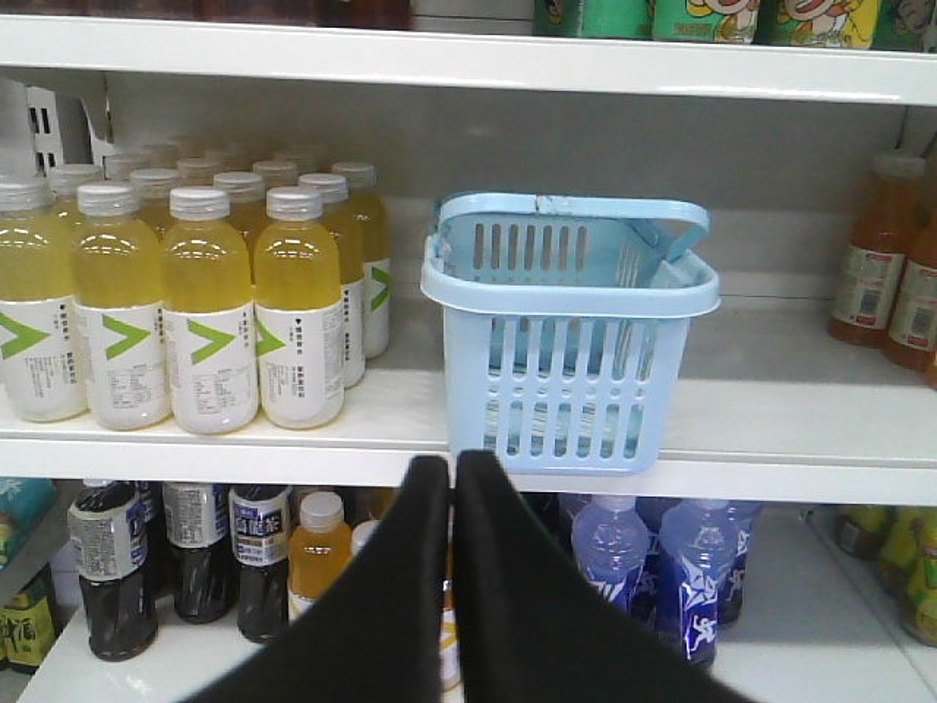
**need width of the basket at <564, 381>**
15.9 cm

